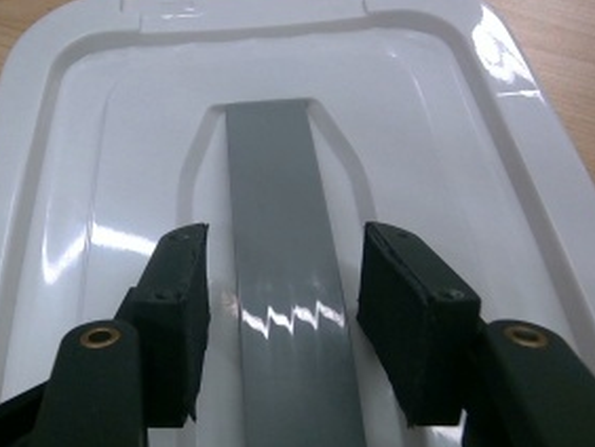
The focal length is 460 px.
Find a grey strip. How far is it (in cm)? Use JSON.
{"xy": [306, 445], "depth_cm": 9.3}
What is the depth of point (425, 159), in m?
0.13
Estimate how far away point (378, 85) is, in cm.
14.7
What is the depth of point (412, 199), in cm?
12.8
